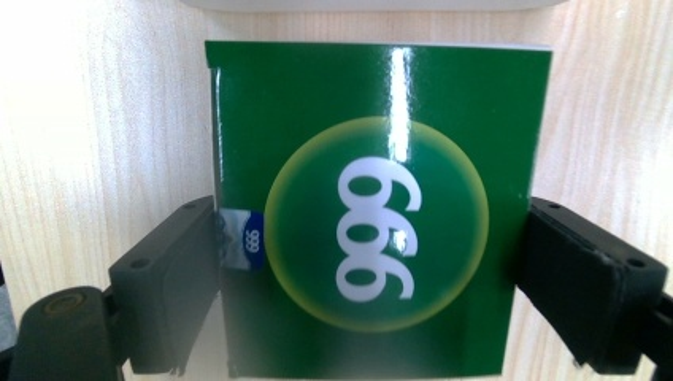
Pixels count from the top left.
Input: What's the distance to the point at (491,275) from the camera position? Use a full sentence.
Output: Relative to the camera, the point at (491,275) sits at a depth of 8.2 centimetres.
Input: Checking: how far is the point at (54,146) from my camera right now? Use a full sentence.
Output: By my estimate, the point at (54,146) is 15.2 centimetres from the camera.
Input: Give me the range from the camera to the point at (135,351). Use a full sentence.
Output: Measured from the camera, the point at (135,351) is 6.7 centimetres away.
Input: camera to the point at (280,215) distance pls
Use a full sentence.
Output: Looking through the camera, the point at (280,215) is about 7.7 centimetres away.
Input: Where along the depth axis is the point at (203,21), counting from the camera? Use a full sentence.
Output: The photo places the point at (203,21) at a depth of 14.0 centimetres.
Input: Which is the more distant of the point at (149,226) and the point at (405,191)? Use a full sentence.
Output: Between the point at (149,226) and the point at (405,191), the object deeper in the scene is the point at (149,226).
